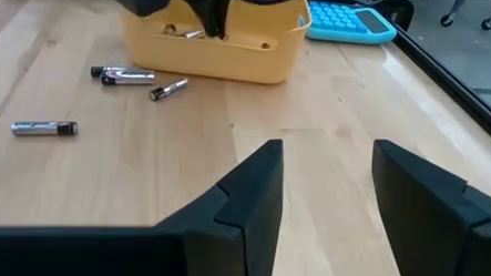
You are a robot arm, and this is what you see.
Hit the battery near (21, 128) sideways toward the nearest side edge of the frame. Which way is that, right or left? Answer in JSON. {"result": "left"}
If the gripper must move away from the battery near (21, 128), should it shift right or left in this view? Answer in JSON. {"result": "right"}
